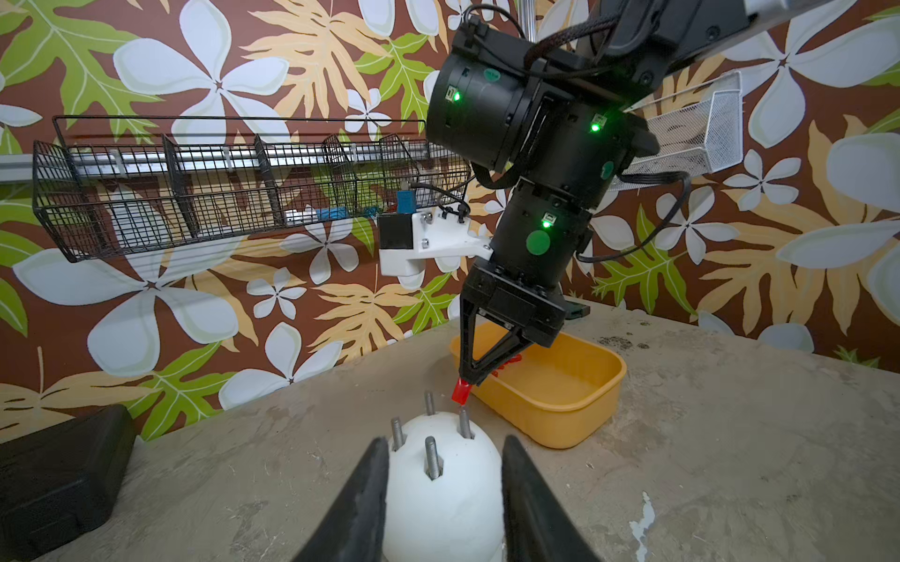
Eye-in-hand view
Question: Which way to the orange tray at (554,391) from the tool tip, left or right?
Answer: right

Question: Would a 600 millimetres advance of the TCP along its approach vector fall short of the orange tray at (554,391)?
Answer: no

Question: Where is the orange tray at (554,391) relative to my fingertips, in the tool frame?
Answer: 162 millimetres right, then 269 millimetres down, then 286 millimetres forward

